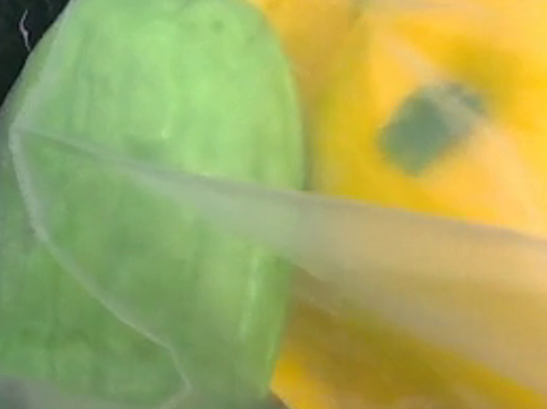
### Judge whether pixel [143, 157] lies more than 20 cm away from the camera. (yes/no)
No.

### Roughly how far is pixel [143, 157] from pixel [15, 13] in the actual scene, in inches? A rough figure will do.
Somewhere around 4 in.

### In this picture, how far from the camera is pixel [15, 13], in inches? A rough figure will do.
8 in from the camera.

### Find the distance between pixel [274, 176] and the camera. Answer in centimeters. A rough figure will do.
That's 11 cm.

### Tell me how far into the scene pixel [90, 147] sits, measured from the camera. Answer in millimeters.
Around 110 mm.

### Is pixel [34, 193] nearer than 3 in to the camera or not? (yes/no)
No.

